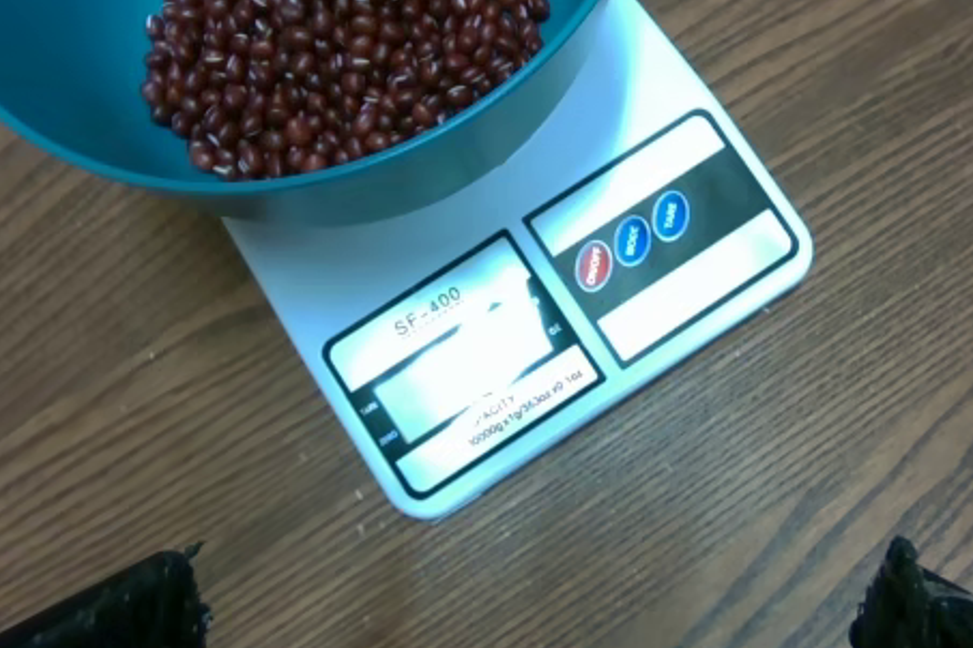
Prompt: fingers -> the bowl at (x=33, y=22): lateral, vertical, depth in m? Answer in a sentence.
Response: You'd move 0.129 metres left, 0.069 metres up and 0.122 metres forward.

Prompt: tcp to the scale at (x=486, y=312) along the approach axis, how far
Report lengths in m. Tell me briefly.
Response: 0.125 metres along the approach axis.

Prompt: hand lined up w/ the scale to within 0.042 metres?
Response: Yes

